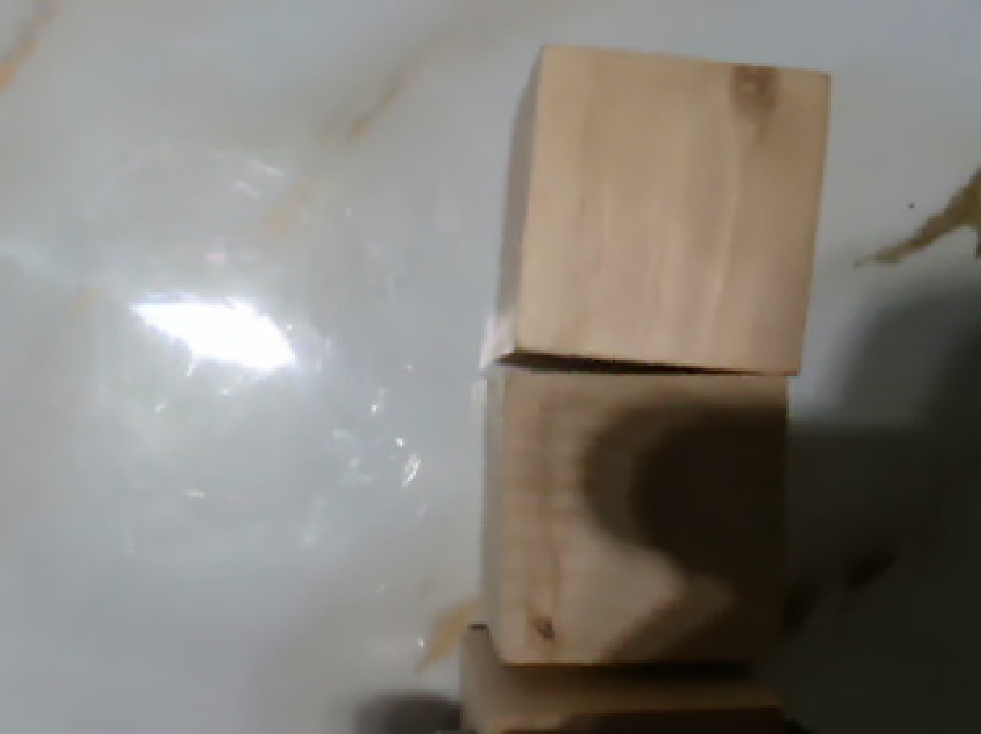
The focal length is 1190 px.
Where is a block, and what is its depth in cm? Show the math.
Location: (669, 146)
Endpoints: (644, 361), (675, 58)
Size in pixels = sqrt((675 - 644)^2 + (361 - 58)^2) = 305 px
Physical size ≈ 5.0 cm
Depth = focal length * physical size / size in pixels = 1190 * 5.0 / 305 = 19.5 cm
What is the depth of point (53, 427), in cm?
24.6
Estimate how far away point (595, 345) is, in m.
0.200
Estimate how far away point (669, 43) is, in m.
0.243
